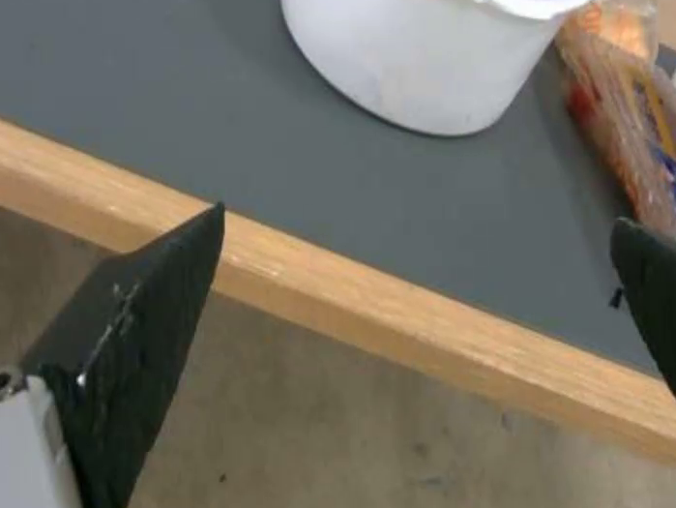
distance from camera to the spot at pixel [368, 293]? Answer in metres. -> 0.241
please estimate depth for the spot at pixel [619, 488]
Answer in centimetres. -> 103.5
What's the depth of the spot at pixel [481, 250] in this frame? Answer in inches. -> 10.8
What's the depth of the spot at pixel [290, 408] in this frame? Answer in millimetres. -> 963
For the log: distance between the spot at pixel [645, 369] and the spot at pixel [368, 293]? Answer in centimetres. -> 16.4
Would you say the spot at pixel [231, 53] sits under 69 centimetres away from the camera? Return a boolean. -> true
